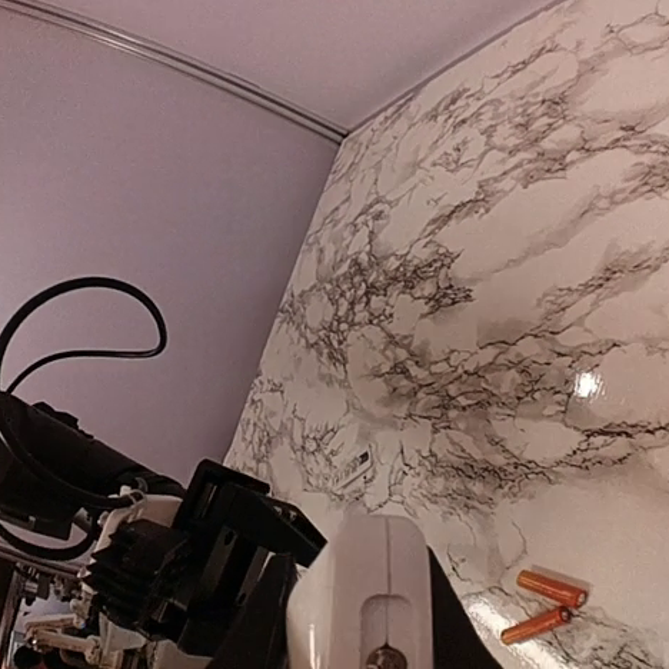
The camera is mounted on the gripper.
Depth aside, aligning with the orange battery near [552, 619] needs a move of 10.8 cm to the right and 13.8 cm down.
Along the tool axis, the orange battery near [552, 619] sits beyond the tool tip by 5.3 cm.
